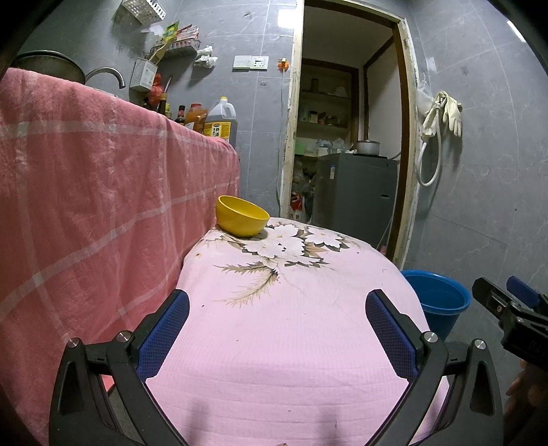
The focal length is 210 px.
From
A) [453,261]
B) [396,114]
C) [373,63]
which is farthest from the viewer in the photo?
[373,63]

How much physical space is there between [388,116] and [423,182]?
853 millimetres

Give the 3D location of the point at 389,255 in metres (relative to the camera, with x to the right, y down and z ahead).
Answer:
(0.704, 0.148, 1.155)

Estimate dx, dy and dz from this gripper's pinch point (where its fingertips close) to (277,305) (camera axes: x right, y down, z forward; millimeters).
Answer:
(3, 64, 140)

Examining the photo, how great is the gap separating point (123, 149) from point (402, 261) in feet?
4.288

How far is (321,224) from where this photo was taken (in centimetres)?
159.7

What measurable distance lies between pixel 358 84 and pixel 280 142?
176.5 cm

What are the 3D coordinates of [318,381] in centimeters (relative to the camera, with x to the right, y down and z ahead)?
(4.0, 13.8, 15.6)

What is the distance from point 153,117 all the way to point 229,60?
2.989 feet

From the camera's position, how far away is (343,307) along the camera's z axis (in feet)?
0.897

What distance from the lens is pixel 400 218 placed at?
106.3 centimetres

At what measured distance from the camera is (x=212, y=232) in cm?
46.8

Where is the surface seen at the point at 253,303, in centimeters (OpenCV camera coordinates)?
(-2.9, 9.7, 26.9)

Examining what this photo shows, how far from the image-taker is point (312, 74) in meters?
1.860

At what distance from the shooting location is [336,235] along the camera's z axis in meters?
0.570

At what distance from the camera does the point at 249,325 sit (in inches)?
8.87

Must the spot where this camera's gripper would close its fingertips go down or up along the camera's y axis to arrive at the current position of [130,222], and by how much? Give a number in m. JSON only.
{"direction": "up", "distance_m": 0.045}

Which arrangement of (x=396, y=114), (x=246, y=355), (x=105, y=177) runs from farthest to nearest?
(x=396, y=114)
(x=246, y=355)
(x=105, y=177)

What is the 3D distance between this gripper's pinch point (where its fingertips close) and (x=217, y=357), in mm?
111

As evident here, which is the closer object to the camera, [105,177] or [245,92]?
[105,177]

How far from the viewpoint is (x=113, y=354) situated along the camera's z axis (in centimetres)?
5.0

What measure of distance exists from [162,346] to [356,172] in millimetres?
1425

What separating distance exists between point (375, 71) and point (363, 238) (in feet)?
5.499

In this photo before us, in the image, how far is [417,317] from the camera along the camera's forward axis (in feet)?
0.864

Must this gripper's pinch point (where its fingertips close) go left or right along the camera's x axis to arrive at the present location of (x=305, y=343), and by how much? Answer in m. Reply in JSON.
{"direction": "right", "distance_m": 0.033}

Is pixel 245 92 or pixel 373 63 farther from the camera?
pixel 373 63

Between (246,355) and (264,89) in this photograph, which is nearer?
(246,355)
